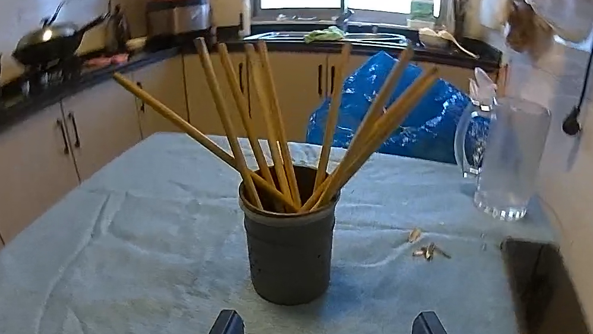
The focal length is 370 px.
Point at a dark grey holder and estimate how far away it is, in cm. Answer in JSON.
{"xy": [289, 255], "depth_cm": 28.8}
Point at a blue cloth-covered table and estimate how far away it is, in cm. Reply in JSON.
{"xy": [96, 287], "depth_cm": 31.6}
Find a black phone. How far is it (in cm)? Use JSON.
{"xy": [545, 293], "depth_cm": 32.2}
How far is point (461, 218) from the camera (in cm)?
44.9
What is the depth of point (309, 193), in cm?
32.0
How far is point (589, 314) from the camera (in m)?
0.450
